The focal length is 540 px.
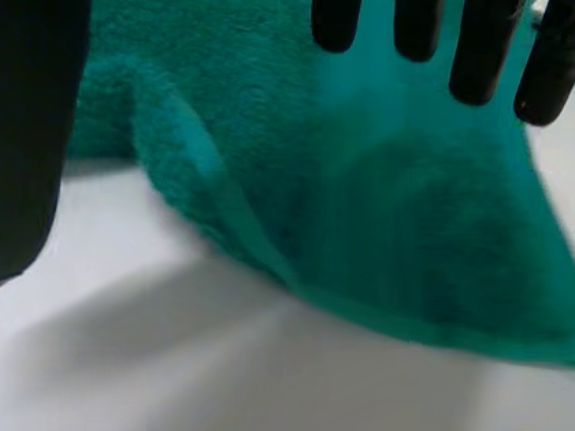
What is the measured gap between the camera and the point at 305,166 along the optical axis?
20.3 cm

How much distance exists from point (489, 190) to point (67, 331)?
0.162 metres

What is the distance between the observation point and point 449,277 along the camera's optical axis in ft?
0.599

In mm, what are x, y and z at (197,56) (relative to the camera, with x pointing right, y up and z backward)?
(-37, 67, -232)

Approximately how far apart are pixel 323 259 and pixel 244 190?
37 millimetres

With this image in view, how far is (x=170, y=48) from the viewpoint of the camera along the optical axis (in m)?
0.231

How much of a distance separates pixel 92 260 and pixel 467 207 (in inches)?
5.32

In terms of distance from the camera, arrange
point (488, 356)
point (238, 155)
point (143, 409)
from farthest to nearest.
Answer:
1. point (238, 155)
2. point (488, 356)
3. point (143, 409)

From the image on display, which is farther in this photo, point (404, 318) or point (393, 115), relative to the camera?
point (393, 115)

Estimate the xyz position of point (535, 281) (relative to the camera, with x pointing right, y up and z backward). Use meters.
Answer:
(0.090, -0.024, -0.189)

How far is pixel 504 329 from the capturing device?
0.562 ft

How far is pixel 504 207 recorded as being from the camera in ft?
0.691

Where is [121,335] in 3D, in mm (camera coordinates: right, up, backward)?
(-43, -31, -140)

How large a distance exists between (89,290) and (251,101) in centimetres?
10.5

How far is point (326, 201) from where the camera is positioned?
194 mm

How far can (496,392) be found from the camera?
0.153 metres

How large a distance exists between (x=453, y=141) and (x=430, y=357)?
110mm

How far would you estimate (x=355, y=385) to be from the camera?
145mm

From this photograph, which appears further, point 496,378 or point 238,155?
point 238,155

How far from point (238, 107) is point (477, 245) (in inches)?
4.18

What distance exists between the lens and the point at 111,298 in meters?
0.148

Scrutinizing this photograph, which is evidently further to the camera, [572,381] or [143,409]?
[572,381]

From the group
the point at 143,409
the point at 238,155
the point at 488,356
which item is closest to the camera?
the point at 143,409
